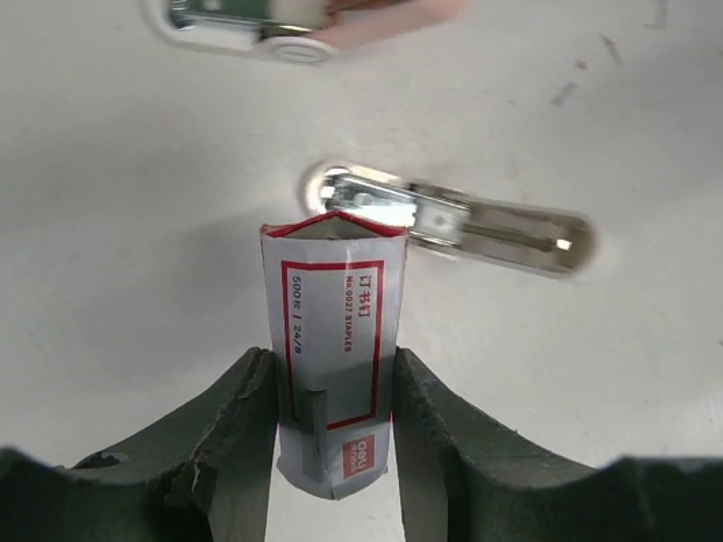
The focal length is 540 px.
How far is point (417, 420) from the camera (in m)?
0.098
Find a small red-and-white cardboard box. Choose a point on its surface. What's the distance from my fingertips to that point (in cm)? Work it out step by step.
Where the fingertips would meet: pixel (334, 357), depth: about 14.9 cm
Small red-and-white cardboard box: pixel (336, 349), depth: about 12.8 cm
Forward = object depth - fingertip depth = 12.8 - 14.9 = -2.1 cm
Right of the fingertips: about 0.1 cm
Down from the fingertips: about -0.5 cm
Total distance = sqrt(forward^2 + right^2 + down^2) = sqrt((-2.1)^2 + 0.1^2 + (-0.5)^2) = 2.2 cm
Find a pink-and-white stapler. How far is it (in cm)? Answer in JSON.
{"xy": [294, 2], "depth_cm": 17.9}
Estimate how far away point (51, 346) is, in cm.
19.9
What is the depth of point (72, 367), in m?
0.202
